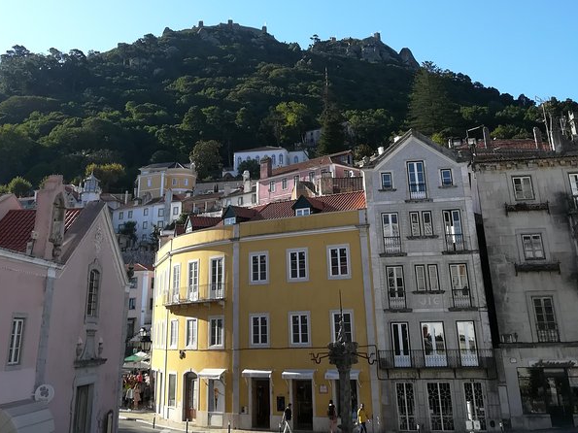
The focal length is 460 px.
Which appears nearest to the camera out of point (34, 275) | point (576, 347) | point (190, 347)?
point (34, 275)

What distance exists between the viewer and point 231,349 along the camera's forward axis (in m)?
27.6

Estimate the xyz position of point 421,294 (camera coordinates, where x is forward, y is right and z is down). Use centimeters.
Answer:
(2582, 733, 434)

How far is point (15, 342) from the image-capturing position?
1595cm

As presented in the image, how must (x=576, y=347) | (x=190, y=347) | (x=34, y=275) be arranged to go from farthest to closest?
(x=190, y=347) > (x=576, y=347) > (x=34, y=275)

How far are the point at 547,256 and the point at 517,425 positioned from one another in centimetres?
909

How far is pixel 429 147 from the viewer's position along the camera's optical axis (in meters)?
28.2

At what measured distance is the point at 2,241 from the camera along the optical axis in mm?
18656

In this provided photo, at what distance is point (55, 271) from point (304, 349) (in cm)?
1407

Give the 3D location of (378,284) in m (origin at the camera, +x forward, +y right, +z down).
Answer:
(26.19, 5.04, 3.86)

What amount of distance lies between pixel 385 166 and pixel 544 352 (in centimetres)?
1319

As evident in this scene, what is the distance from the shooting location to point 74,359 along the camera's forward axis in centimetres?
1918

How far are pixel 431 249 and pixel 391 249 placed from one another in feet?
7.46

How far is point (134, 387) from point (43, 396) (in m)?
21.5

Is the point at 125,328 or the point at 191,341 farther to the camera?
the point at 191,341

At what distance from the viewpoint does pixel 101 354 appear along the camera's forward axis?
2148cm

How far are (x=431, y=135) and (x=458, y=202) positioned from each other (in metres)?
52.0

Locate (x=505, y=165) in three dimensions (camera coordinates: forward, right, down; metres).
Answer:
(27.66, 12.83, -3.02)

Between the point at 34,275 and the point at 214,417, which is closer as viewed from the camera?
the point at 34,275

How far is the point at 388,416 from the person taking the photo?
79.8 ft

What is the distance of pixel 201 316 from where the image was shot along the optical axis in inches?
1161

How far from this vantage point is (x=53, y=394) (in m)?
17.3

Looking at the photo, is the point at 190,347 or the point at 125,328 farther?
the point at 190,347
